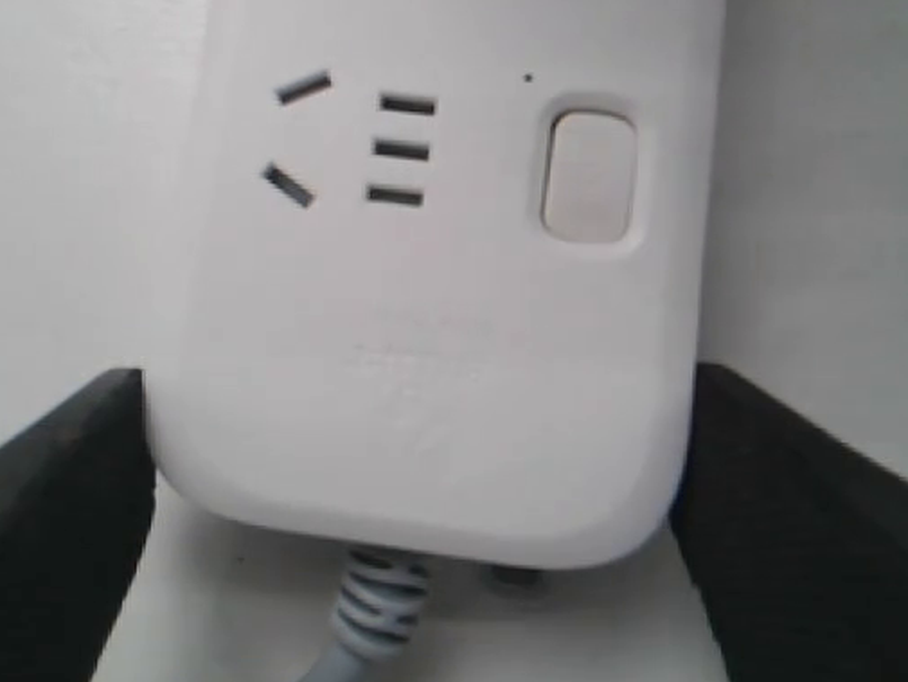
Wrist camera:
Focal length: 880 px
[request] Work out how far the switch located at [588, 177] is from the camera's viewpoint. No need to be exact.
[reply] approximately 110 mm
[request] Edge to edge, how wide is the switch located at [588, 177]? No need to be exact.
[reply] approximately 11 mm
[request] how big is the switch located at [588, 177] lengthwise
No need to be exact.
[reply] approximately 16 mm
